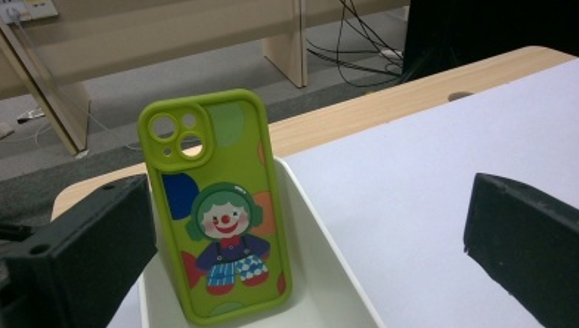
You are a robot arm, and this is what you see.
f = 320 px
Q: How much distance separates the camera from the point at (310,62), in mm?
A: 2091
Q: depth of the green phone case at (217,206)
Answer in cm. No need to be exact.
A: 20
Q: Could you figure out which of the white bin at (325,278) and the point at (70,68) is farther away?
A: point at (70,68)
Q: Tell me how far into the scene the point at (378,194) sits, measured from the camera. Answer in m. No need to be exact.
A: 0.31
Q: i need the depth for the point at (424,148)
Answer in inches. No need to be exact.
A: 14
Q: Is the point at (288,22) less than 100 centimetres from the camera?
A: Nope.
